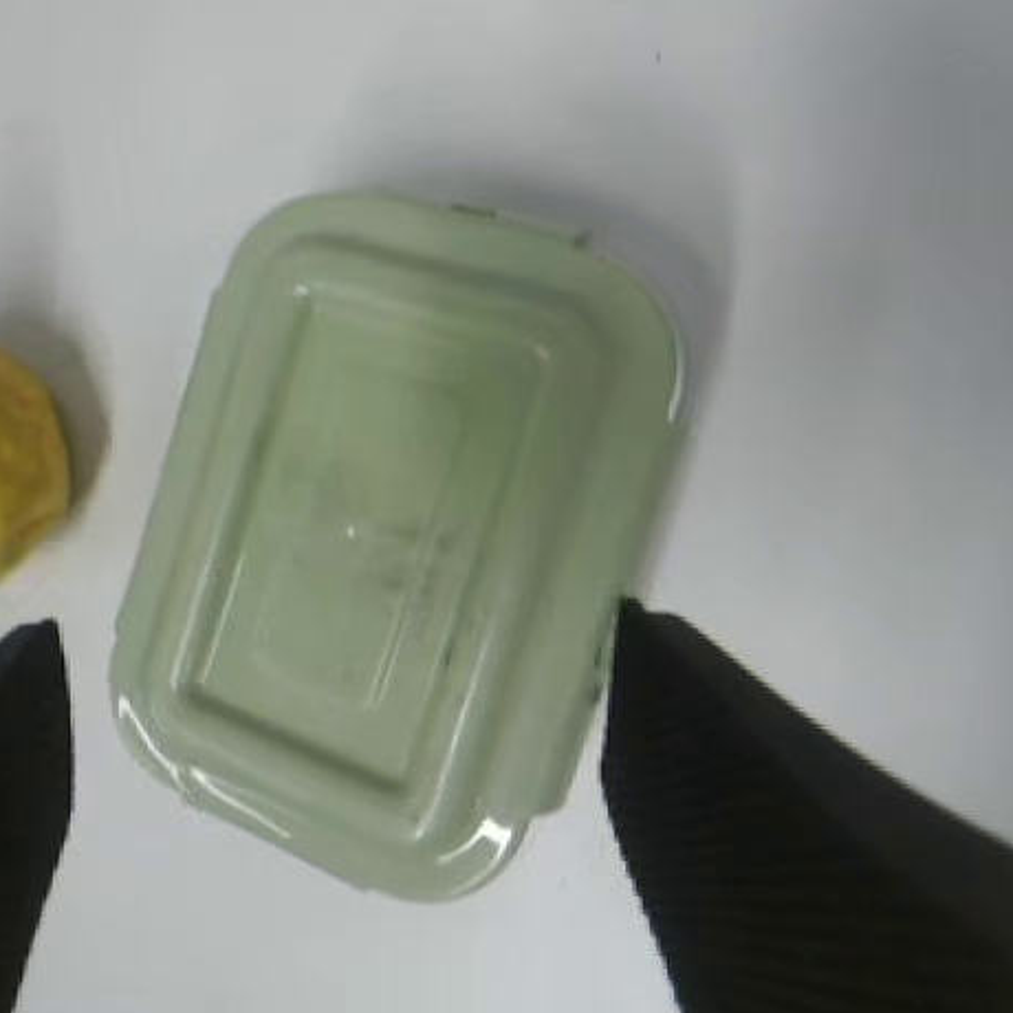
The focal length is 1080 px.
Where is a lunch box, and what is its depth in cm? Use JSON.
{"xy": [390, 529], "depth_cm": 21.6}
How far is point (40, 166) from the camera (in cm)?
32.2
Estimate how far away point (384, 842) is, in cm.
21.6
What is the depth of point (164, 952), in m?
0.306
